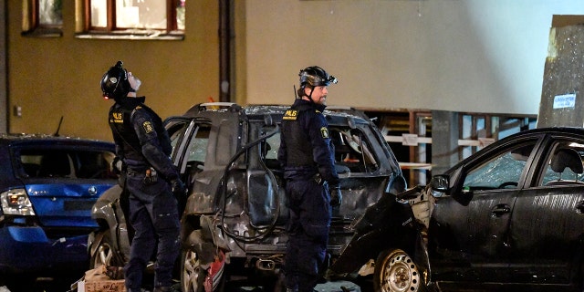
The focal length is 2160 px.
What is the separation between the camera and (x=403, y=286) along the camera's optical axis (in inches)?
650

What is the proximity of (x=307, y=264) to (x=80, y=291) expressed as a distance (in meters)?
2.60

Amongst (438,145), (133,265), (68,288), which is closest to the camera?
(133,265)

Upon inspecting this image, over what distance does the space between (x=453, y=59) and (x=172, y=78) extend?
18.9ft

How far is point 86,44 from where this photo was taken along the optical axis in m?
34.3

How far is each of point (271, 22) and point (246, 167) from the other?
14.0 metres

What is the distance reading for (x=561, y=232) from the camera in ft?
45.5

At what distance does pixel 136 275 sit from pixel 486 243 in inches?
135

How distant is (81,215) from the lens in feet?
67.9

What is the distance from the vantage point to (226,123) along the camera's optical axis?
57.7 feet

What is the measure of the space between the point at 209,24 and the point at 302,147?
1577 cm

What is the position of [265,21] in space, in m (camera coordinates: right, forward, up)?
(-0.37, 30.77, 1.77)

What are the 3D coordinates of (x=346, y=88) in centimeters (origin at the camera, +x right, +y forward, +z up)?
(75, 2992, 80)

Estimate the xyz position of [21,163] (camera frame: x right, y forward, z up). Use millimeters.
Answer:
(-2589, 20703, -170)

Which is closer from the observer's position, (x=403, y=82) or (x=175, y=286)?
(x=175, y=286)

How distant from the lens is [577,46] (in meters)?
22.7

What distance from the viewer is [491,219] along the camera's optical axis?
1501 centimetres

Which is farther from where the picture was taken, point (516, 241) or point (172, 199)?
point (172, 199)

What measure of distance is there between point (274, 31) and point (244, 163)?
45.6 ft

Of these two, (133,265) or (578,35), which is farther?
(578,35)

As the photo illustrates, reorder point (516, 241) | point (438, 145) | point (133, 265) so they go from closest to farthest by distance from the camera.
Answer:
1. point (516, 241)
2. point (133, 265)
3. point (438, 145)

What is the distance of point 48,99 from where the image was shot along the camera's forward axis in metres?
35.2

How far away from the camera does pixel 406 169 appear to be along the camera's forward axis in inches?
1169
